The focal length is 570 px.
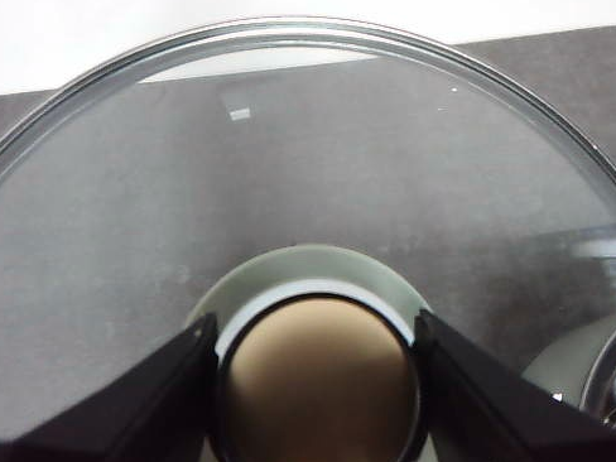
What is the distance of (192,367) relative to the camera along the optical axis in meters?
0.104

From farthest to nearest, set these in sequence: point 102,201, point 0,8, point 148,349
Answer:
1. point 0,8
2. point 102,201
3. point 148,349

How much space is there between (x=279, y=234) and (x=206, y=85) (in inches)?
6.81

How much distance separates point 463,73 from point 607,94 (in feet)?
1.609

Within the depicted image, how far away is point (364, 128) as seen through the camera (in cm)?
55.5

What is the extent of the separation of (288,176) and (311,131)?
0.174ft

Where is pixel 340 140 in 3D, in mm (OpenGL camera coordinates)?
(31, 87, -548)

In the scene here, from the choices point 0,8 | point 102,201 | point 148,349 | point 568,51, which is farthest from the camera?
point 568,51

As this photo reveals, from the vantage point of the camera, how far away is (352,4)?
1.865ft

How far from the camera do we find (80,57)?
21.27 inches

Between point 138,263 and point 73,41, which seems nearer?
point 138,263

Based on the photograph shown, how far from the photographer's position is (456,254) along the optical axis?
502mm

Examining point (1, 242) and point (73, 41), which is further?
point (73, 41)

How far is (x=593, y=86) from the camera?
1.912ft

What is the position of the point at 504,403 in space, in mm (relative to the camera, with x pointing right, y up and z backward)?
(30, -26, -88)

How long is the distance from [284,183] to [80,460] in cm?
46.5

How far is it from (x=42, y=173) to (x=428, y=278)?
0.352 m

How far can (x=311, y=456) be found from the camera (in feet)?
0.343

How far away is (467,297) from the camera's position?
1.592 feet

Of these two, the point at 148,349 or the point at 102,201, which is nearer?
the point at 148,349

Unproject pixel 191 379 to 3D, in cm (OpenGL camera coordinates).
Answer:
(-2.1, -2.6, -10.4)

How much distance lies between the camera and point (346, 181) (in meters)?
0.531

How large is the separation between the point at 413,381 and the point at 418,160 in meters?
0.451
